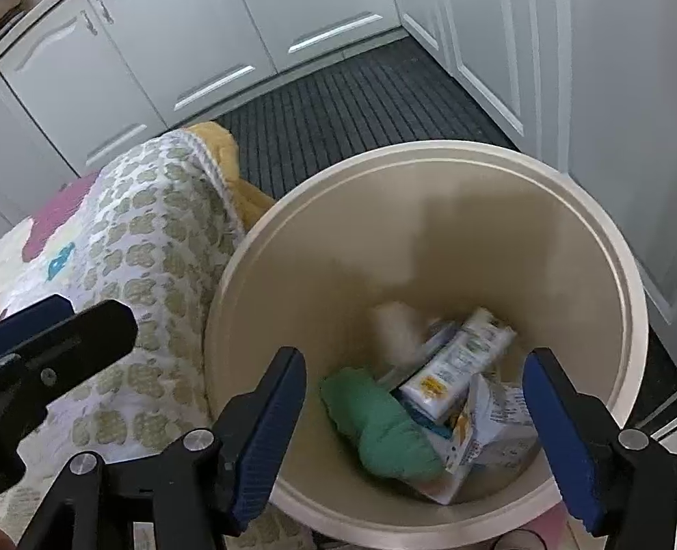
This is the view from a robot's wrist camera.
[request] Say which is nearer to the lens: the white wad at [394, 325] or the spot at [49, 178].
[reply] The white wad at [394, 325]
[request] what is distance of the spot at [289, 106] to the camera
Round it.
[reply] 129 cm
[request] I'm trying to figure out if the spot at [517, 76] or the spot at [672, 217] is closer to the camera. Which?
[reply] The spot at [672, 217]
